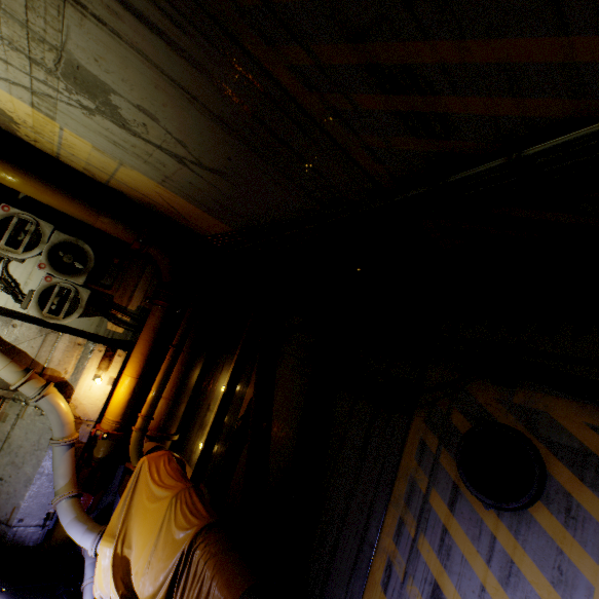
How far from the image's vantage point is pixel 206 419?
8.00m

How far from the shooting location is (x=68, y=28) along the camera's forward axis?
2.99m

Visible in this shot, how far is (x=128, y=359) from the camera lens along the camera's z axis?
25.1ft

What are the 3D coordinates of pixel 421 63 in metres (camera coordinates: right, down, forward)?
(0.81, -1.57, 2.19)

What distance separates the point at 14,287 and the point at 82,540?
15.6 ft

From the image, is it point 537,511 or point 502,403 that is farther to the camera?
point 502,403

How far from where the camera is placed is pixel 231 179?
4.68 metres

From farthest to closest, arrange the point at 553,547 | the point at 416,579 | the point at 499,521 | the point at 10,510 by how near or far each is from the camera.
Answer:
the point at 10,510, the point at 416,579, the point at 499,521, the point at 553,547

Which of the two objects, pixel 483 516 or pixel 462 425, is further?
pixel 462 425

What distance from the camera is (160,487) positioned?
18.6ft

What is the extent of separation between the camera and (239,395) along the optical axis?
7363 mm

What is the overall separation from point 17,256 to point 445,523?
7.73 metres

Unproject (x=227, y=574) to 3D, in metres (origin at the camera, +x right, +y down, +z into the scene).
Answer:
(-0.89, 3.39, 4.01)

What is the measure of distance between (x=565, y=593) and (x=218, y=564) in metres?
3.68

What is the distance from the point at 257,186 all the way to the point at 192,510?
4.99 meters

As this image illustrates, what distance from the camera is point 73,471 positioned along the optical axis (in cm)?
630

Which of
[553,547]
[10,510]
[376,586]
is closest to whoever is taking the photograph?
[553,547]

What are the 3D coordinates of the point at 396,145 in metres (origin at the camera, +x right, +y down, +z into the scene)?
(0.87, -1.39, 2.97)

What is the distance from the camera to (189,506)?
5.16 meters

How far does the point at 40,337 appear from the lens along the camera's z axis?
251 inches

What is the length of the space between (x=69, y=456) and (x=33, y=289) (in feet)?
11.0

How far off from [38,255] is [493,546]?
8513 millimetres
